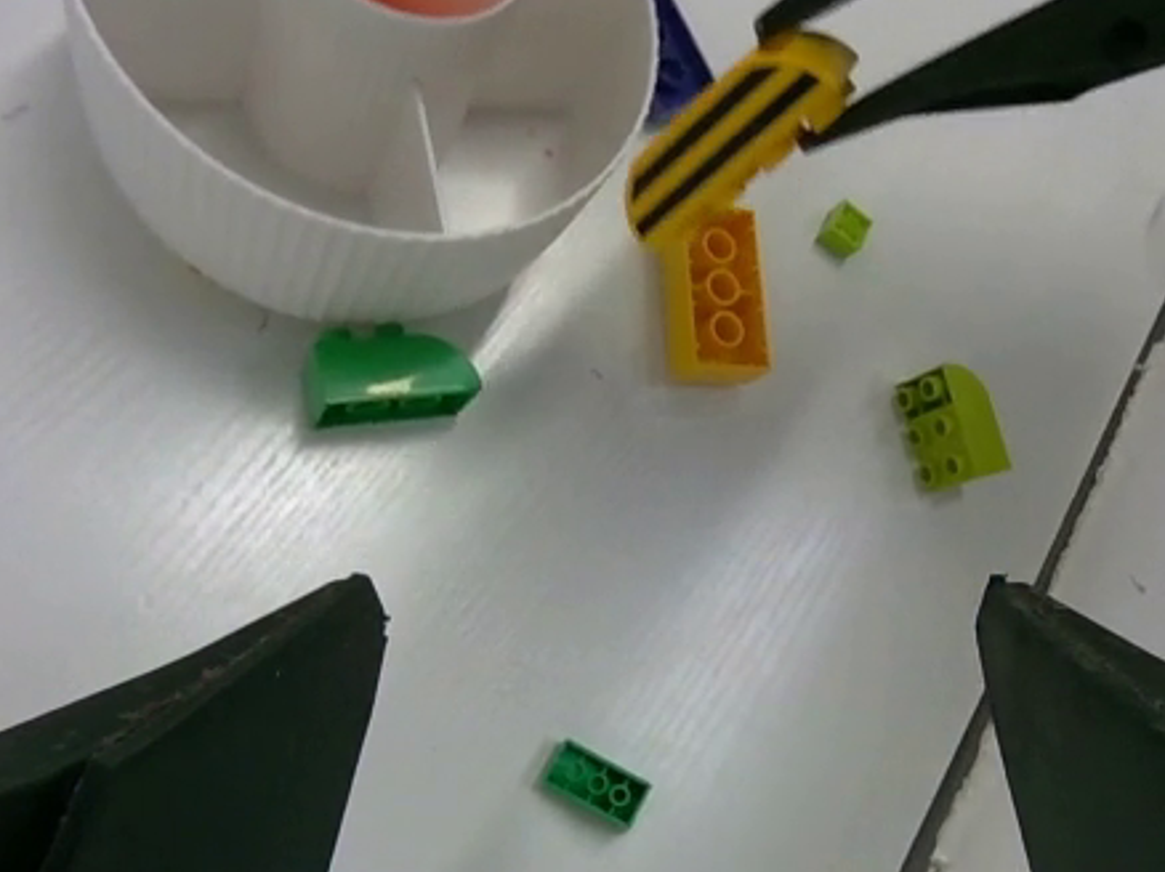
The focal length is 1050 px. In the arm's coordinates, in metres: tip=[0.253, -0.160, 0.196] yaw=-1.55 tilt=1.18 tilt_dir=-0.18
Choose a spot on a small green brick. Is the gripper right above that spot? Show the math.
Small green brick: at (586, 780)
Going straight down, the gripper lands at: (423, 688)
Gap right in the image: about 0.051 m
Gap up in the image: about -0.028 m
Image right, in the arm's axes = (cos(yaw), sin(yaw)) = (cos(-1.55), sin(-1.55)) = (0.021, -1.000)
Image up, in the arm's axes = (-sin(yaw), cos(yaw)) = (1.000, 0.021)
Move = gap right * image right + gap up * image up = 0.051 * (0.021, -1.000) + (-0.028) * (1.000, 0.021) = (-0.027, -0.052) m
New position = tip + move = (0.253, -0.160) + (-0.027, -0.052) = (0.226, -0.212) m
Length of the move = sqrt((-0.027)^2 + (-0.052)^2) = 0.059 m
Lined up (within 0.02 m)? 0.059 >= 0.02, so no
